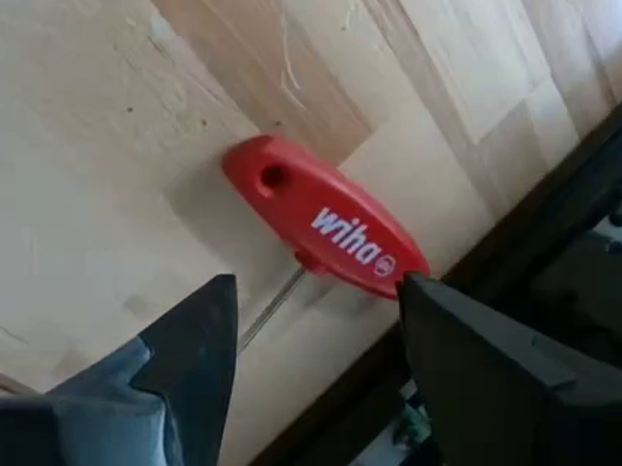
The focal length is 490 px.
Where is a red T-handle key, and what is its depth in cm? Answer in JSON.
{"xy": [326, 224], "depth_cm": 12.9}
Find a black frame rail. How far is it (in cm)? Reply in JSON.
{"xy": [564, 187], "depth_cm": 16.4}
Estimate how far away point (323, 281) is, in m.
0.15
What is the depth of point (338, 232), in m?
0.13
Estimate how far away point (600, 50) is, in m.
0.16
